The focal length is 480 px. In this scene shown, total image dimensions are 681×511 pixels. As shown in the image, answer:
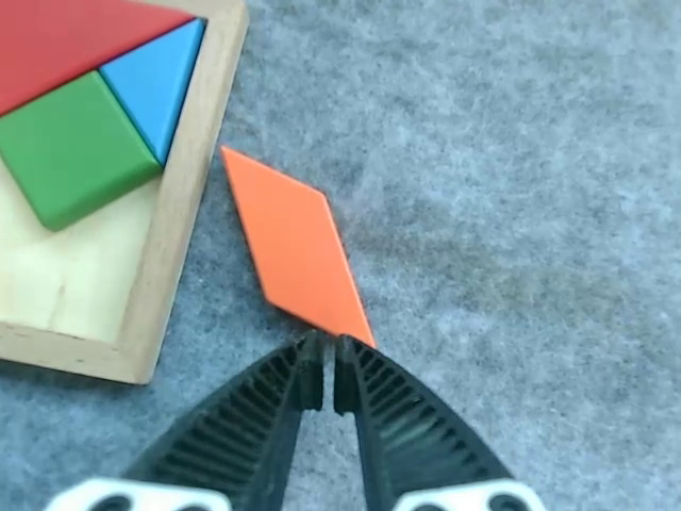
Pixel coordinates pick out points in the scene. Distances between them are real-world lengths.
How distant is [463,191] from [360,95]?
0.152 feet

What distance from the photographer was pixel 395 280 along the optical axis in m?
0.15

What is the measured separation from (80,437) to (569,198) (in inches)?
6.38

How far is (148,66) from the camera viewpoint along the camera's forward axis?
0.14m

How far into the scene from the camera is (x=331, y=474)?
135 mm

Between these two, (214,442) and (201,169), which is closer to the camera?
(214,442)

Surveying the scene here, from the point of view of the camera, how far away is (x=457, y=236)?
5.94 inches

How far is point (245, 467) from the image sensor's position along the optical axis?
8.1 centimetres

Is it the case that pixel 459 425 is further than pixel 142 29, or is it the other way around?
pixel 142 29

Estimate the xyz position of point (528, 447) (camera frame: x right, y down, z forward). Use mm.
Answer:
(52, 56, 141)

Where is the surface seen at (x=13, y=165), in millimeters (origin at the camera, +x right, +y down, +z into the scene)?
(-96, -26, 136)

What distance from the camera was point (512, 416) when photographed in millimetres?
142

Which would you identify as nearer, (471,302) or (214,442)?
(214,442)

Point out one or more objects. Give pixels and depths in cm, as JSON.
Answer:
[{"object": "tray floor", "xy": [65, 283], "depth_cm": 13.7}, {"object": "orange parallelogram", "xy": [293, 244], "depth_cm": 13.6}]

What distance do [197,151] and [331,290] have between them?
0.06m

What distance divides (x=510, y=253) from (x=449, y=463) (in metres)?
0.09

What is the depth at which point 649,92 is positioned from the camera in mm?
170

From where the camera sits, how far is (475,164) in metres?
0.16
